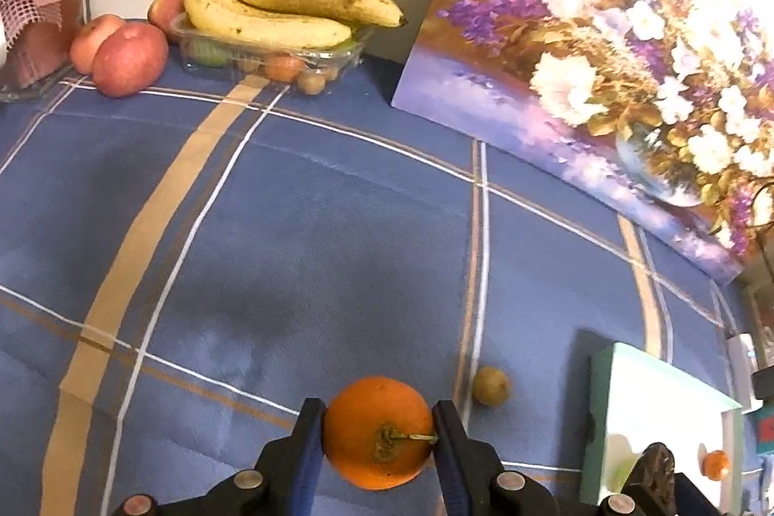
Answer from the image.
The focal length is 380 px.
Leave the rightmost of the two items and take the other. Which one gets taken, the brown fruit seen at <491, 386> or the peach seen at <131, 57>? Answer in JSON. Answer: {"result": "the peach"}
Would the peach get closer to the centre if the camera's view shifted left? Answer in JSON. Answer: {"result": "yes"}
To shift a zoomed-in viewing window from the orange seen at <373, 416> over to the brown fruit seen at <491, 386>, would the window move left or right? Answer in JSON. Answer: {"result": "right"}
